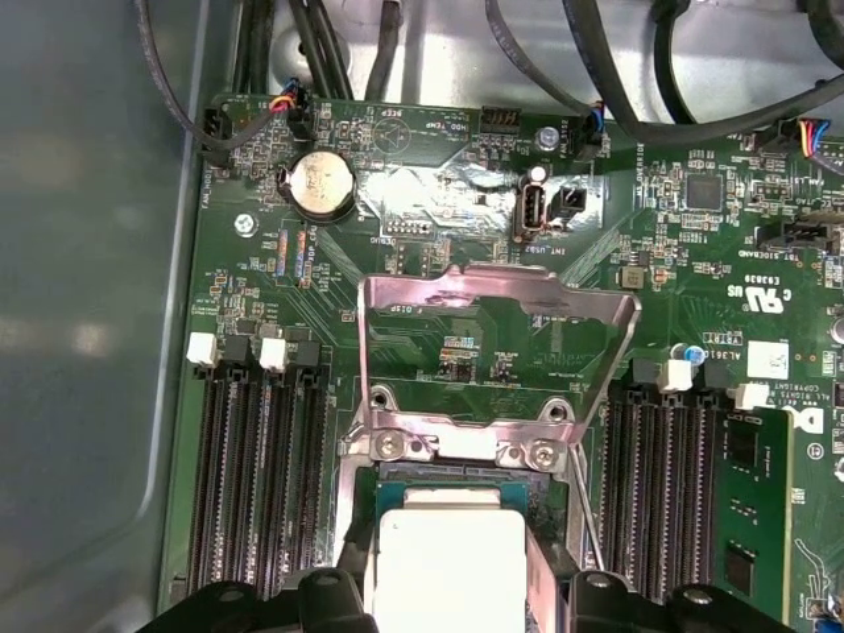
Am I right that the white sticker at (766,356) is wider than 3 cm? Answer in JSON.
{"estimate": false}
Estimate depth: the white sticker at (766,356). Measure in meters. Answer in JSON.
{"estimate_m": 0.166}
